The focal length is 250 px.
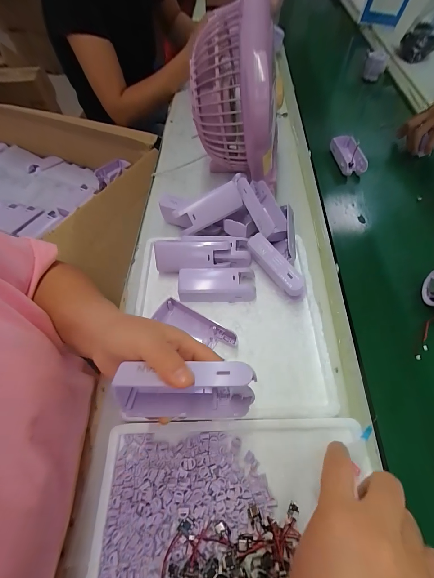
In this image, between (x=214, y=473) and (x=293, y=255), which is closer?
(x=214, y=473)

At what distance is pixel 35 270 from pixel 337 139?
2.138ft

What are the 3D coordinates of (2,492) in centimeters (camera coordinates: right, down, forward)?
(-14.1, 13.6, 16.2)

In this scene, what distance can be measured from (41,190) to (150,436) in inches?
28.41

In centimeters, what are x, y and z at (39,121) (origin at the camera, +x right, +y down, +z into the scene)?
(-45.1, -42.4, 68.5)

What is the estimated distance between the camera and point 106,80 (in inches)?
27.44

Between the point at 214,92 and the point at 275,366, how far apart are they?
38.5cm

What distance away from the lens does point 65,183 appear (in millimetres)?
707

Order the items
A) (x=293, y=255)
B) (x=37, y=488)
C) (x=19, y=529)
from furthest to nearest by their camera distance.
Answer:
(x=293, y=255), (x=37, y=488), (x=19, y=529)

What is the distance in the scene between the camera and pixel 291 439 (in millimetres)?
270

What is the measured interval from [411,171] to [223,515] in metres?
0.774

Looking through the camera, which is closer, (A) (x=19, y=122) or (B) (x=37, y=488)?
(B) (x=37, y=488)

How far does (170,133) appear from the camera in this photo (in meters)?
0.624

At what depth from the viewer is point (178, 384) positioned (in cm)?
17.9

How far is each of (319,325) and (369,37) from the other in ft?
4.102

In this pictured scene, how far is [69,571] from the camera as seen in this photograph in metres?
0.228

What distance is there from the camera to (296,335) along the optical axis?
0.336 meters

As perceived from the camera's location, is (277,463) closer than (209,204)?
Yes

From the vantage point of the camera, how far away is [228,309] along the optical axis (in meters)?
0.360

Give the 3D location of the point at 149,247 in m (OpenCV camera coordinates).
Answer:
(-0.108, -0.064, 0.415)

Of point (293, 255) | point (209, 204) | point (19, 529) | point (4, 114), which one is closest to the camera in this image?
point (19, 529)

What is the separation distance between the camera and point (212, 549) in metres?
0.216

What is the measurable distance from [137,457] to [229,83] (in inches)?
18.77
